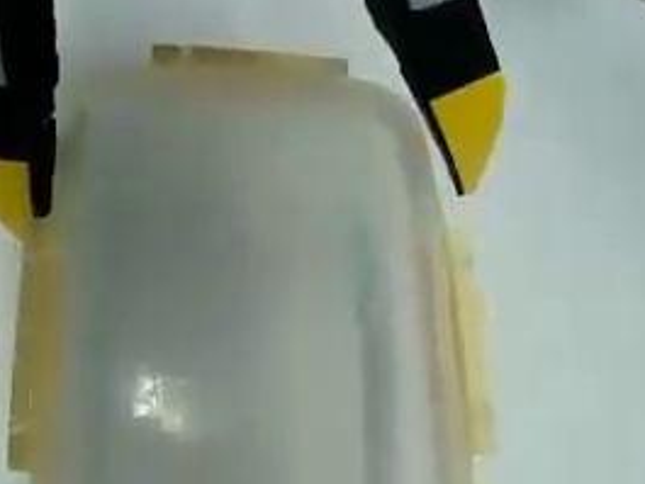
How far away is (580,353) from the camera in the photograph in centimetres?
23.3

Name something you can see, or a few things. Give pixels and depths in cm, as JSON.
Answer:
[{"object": "container", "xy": [244, 400], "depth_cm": 16.1}]

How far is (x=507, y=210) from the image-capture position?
25.5cm

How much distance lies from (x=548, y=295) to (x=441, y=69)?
0.168 m

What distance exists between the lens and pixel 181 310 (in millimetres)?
169

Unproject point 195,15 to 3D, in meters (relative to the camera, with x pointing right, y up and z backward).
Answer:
(-0.064, 0.125, -0.255)

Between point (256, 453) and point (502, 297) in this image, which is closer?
point (256, 453)

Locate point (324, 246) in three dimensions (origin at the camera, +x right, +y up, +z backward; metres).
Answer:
(0.001, -0.002, -0.192)

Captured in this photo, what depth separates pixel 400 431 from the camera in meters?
0.174

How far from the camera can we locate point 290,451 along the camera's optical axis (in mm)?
158

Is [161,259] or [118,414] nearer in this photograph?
[118,414]

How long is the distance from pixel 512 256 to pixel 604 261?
7.2cm

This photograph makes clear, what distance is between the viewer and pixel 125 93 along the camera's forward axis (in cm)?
20.9

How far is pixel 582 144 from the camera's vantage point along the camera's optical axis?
0.301 m

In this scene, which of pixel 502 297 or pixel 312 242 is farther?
pixel 502 297

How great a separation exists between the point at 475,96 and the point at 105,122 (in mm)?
152

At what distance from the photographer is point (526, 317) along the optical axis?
0.231 m

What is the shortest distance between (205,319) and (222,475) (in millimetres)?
53
